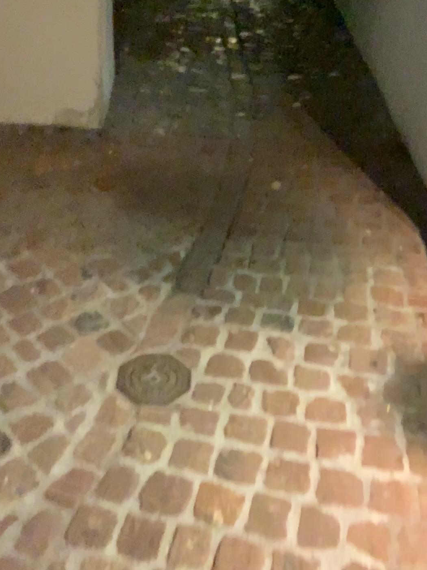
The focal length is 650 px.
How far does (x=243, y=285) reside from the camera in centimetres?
207

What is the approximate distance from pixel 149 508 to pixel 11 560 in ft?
0.94

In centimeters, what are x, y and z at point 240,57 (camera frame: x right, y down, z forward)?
(17, -140, 401)

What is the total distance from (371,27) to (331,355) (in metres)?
2.68

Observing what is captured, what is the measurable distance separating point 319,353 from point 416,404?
0.98 feet

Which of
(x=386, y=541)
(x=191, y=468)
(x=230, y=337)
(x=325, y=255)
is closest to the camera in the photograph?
(x=386, y=541)

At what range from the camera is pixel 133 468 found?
4.83 feet

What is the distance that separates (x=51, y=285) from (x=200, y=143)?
1246 mm

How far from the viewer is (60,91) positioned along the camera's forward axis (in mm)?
2758

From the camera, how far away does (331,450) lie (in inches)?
60.3

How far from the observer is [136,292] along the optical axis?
2.01m

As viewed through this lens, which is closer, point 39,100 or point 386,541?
point 386,541

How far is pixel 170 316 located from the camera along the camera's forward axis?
6.34ft

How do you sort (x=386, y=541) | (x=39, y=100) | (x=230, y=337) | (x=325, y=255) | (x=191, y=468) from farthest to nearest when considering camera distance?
(x=39, y=100) > (x=325, y=255) > (x=230, y=337) > (x=191, y=468) > (x=386, y=541)

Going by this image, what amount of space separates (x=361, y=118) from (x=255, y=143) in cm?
65

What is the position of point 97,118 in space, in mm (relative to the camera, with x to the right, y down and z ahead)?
(-509, -728, 2870)

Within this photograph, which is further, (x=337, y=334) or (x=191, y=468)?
(x=337, y=334)

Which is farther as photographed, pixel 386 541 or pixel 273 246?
pixel 273 246

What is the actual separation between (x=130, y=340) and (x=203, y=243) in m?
0.57

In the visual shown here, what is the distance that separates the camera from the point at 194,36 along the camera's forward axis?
14.2ft

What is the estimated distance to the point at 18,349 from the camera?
1.74 meters

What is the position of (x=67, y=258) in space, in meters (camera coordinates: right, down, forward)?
(-0.47, -0.08, 2.09)

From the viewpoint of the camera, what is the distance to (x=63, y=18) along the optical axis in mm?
2610
